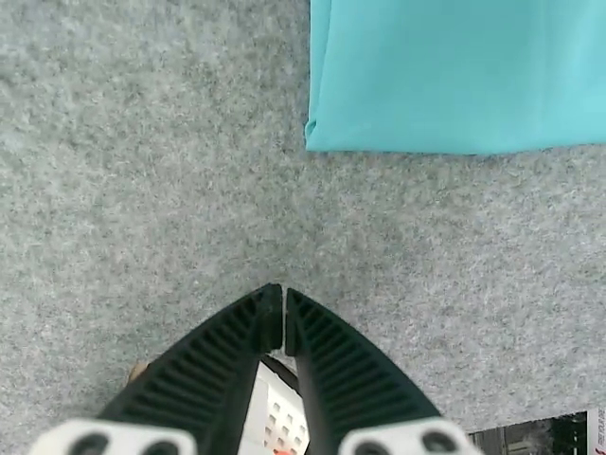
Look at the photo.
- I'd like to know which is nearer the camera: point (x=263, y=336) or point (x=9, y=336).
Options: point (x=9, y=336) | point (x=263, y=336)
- point (x=263, y=336)
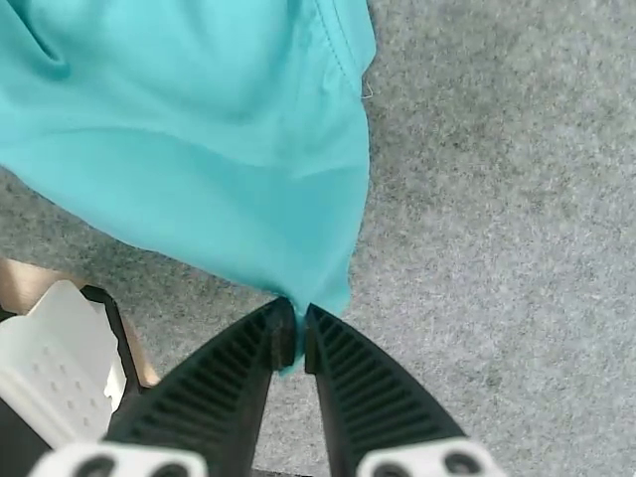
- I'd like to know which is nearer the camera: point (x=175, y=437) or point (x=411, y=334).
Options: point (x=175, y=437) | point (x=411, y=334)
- point (x=175, y=437)
